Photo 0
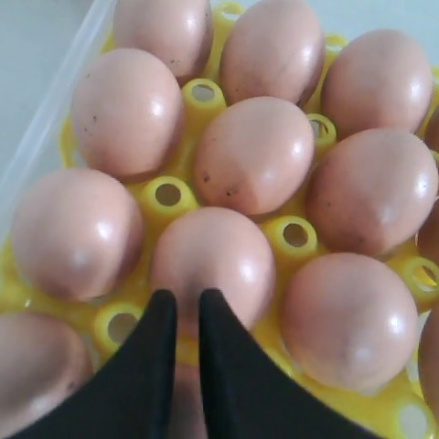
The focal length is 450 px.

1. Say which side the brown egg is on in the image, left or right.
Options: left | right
left
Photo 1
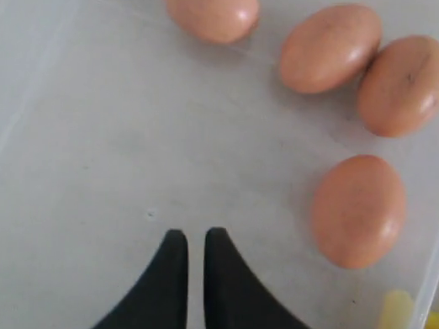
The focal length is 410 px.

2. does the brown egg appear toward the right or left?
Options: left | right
right
